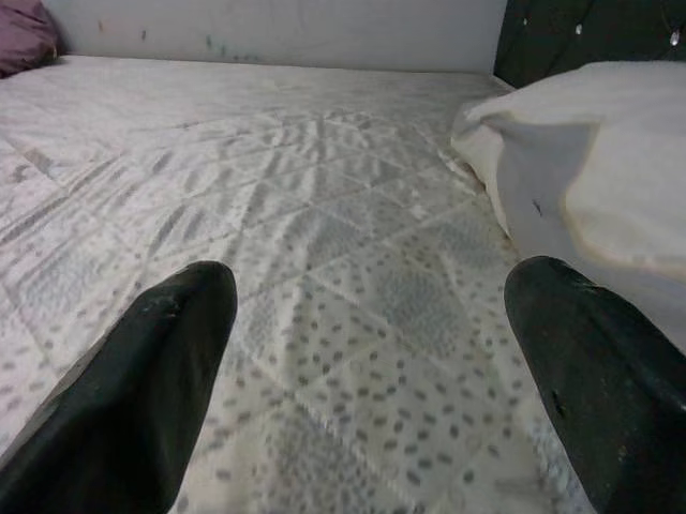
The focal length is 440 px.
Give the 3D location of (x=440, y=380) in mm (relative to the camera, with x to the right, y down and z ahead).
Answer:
(66, 85, 303)

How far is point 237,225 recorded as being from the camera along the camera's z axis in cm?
46.6

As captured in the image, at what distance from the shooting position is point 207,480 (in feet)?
0.758

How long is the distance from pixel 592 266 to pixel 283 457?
0.236m

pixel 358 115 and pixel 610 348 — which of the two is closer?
pixel 610 348

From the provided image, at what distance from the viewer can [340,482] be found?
0.773 feet

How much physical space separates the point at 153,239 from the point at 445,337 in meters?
0.294

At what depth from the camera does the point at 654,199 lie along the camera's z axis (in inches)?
10.71

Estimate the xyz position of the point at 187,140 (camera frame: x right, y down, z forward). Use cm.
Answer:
(-24.8, -18.3, 68.7)

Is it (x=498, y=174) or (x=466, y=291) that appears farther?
(x=498, y=174)

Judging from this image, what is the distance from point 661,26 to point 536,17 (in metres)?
0.433

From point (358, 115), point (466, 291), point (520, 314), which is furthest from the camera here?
point (358, 115)

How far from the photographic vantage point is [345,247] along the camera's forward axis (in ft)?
1.445

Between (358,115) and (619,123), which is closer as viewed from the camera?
(619,123)

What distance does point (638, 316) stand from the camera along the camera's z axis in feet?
0.229

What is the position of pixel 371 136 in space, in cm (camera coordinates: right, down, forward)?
(4.5, -20.8, 75.3)

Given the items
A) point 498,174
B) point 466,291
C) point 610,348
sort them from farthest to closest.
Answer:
1. point 498,174
2. point 466,291
3. point 610,348

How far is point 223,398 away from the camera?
276 millimetres

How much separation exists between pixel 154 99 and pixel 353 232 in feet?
2.146

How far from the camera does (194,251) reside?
42.0cm

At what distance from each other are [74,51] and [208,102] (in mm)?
715

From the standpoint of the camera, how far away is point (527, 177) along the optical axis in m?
0.420

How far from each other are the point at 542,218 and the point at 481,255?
0.283 feet
